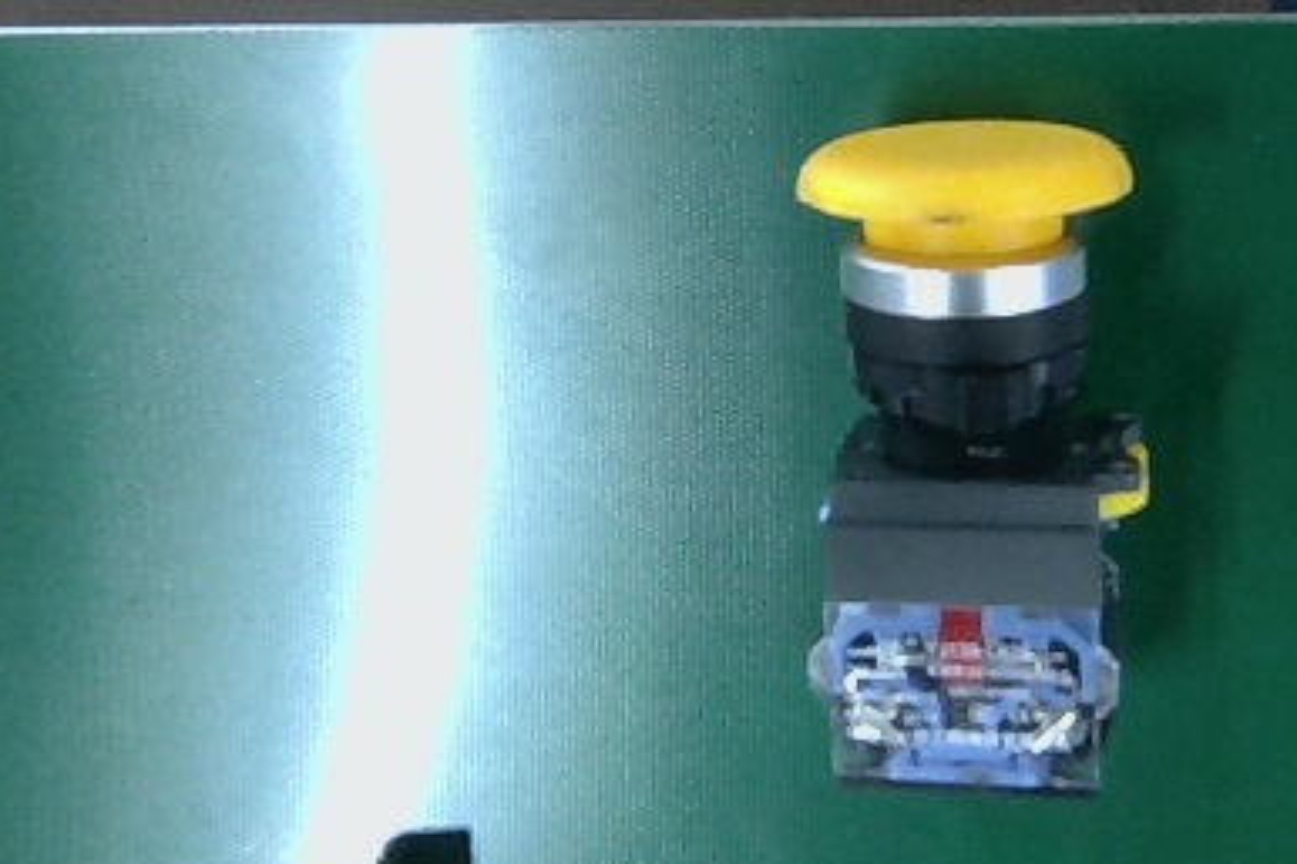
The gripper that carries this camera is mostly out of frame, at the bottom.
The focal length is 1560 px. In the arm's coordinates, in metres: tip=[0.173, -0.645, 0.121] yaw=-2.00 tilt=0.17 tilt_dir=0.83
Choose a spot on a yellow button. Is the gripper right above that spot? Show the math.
Yellow button: at (989, 193)
Spot straight below the gripper: (963, 760)
Error right in the picture ≈ 0.004 m
Error up in the picture ≈ 0.069 m
Picture right, in the arm's axes = (cos(yaw), sin(yaw)) = (cos(-2.00), sin(-2.00)) = (-0.416, -0.909)
Picture up, in the arm's axes = (-sin(yaw), cos(yaw)) = (0.909, -0.416)
Move = error right × picture right + error up × picture up = 0.004 × (-0.416, -0.909) + 0.069 × (0.909, -0.416) = (0.061, -0.032) m
Target = tip + move = (0.173, -0.645) + (0.061, -0.032) = (0.234, -0.677) m
Length of the move = √(0.061² + (-0.032)²) = 0.069 m
Lined up (within 0.02 m)? 0.069 ≥ 0.02, so no
